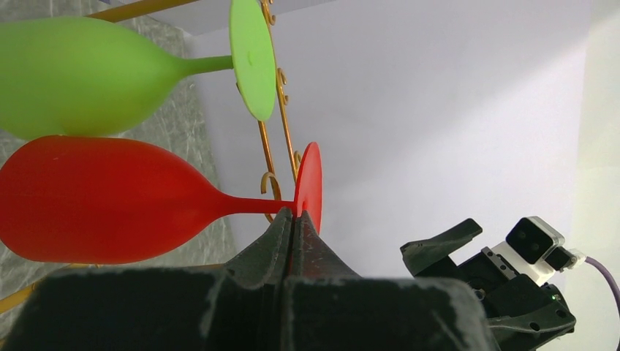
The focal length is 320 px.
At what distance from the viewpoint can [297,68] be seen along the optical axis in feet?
2.527

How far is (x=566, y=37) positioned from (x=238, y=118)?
76.7 centimetres

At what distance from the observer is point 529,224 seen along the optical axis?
0.356m

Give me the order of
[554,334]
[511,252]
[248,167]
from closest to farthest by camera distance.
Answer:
[554,334], [511,252], [248,167]

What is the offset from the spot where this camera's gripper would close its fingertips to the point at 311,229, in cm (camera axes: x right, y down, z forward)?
(0.7, 0.1, -3.7)

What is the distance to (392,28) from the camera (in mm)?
716

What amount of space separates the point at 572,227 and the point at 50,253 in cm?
99.5

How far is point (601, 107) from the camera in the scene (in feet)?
2.287

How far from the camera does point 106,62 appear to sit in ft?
0.615

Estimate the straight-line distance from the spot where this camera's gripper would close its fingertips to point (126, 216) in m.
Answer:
0.093

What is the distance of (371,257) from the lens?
865 millimetres

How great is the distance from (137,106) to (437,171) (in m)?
0.722

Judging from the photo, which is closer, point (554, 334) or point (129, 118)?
point (129, 118)

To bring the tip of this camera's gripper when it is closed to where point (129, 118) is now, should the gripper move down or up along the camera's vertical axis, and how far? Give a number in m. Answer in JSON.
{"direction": "up", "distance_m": 0.056}

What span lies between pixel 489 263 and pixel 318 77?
56.0cm

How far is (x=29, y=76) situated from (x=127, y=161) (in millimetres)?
82

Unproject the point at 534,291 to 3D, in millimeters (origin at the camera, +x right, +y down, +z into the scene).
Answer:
(238, 120, 330)

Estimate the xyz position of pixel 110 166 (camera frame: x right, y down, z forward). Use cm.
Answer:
(-11.0, -0.6, 17.3)

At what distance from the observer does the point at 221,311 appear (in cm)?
3.7

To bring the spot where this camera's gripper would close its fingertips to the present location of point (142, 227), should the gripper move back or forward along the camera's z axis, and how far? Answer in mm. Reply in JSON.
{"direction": "forward", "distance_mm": 21}

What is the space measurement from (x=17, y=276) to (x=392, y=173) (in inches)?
28.01

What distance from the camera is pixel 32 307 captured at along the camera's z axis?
0.032m

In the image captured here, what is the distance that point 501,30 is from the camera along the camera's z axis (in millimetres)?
684

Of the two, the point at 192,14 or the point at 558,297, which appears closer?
the point at 558,297

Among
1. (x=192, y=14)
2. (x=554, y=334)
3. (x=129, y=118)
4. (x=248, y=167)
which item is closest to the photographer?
(x=129, y=118)

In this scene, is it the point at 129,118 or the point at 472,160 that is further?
the point at 472,160

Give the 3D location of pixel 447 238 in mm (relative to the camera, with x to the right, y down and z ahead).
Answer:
(160, 71, 364)
